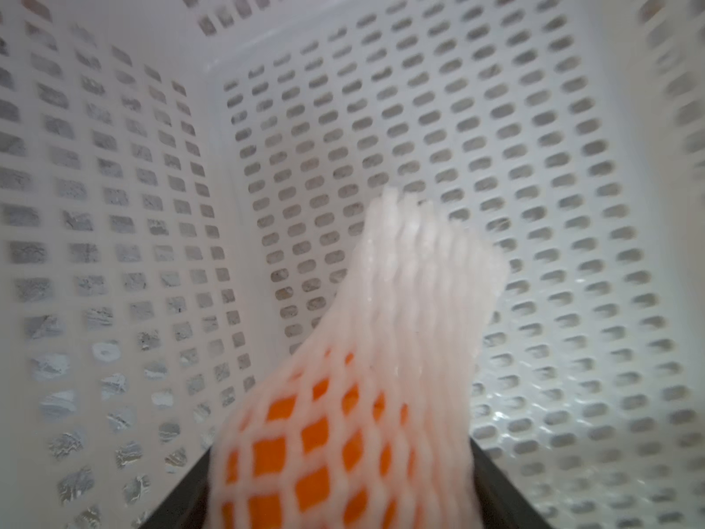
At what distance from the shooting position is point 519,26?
143mm

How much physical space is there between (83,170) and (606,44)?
21.5cm

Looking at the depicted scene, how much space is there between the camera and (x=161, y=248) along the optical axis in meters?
0.124

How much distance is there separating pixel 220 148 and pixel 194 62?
4.3cm

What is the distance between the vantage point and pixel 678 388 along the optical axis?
0.425 ft

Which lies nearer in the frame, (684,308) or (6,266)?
(6,266)

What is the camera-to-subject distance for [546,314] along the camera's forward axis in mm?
138

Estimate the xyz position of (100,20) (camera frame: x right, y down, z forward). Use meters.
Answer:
(-0.105, -0.095, 0.121)

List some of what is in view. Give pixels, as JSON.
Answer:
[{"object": "orange", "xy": [319, 435]}]

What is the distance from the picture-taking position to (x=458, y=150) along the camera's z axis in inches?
5.71

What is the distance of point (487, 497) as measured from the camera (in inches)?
2.63

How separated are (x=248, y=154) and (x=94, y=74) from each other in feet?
0.218

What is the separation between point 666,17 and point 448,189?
0.298 feet

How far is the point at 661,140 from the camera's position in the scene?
125 mm

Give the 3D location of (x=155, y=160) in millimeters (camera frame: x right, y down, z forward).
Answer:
(-89, -44, 130)

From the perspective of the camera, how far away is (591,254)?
136 millimetres

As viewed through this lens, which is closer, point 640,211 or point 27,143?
point 27,143
